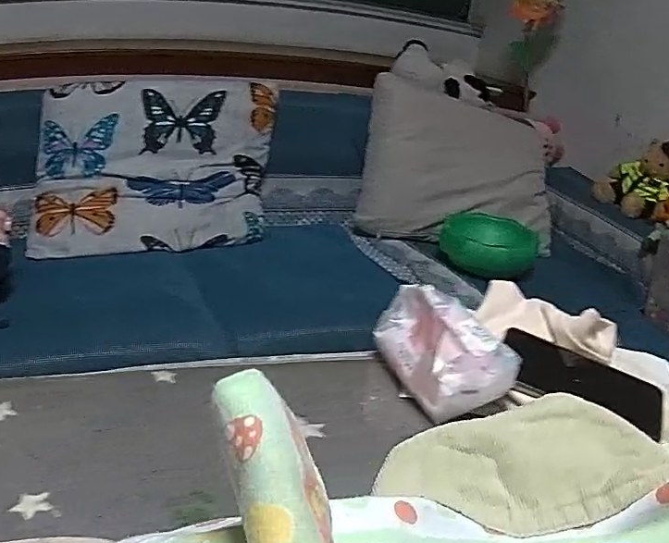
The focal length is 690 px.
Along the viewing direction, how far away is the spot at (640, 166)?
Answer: 190.2 cm.
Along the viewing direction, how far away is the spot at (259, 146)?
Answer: 182.2 cm.
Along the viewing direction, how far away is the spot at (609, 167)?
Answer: 215.6 cm.
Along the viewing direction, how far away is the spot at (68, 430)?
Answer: 46.4 cm.
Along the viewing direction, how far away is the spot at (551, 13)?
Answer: 211.2 cm.
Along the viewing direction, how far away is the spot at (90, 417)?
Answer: 48.3 cm.
